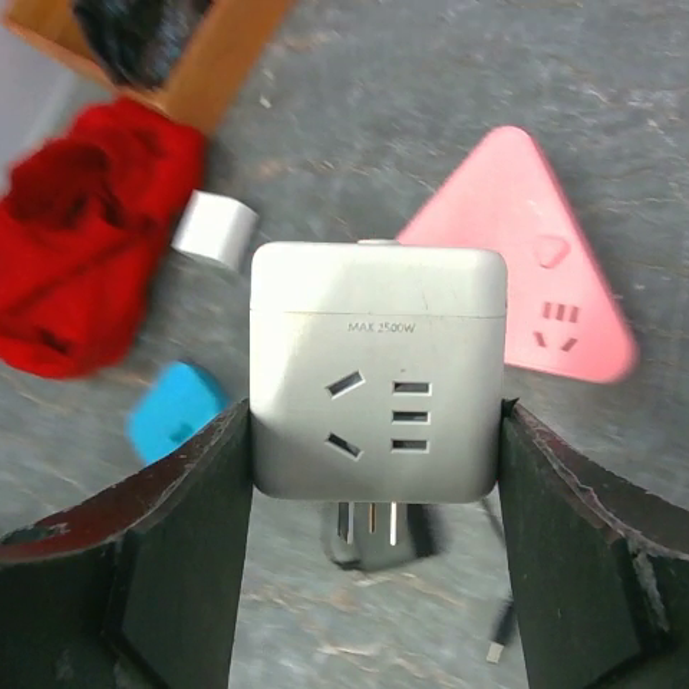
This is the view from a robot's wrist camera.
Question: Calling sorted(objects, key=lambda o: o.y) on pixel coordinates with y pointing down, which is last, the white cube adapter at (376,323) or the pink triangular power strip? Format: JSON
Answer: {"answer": "the white cube adapter"}

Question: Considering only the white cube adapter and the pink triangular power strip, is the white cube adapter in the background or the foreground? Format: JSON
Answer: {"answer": "the foreground"}

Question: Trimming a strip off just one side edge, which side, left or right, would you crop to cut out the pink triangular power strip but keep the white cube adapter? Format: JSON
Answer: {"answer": "right"}

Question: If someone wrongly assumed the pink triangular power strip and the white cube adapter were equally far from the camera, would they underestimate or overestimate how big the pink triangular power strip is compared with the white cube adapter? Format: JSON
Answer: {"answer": "underestimate"}

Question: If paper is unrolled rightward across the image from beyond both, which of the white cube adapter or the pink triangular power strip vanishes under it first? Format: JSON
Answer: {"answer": "the white cube adapter"}

